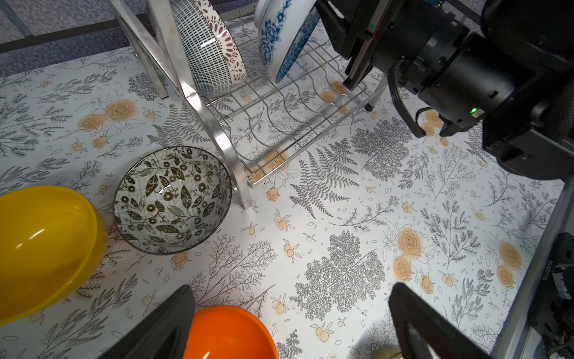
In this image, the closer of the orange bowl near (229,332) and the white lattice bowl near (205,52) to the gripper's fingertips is the orange bowl.
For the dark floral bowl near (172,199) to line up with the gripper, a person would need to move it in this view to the right.
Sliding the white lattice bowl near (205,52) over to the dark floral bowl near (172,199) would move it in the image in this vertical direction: down.
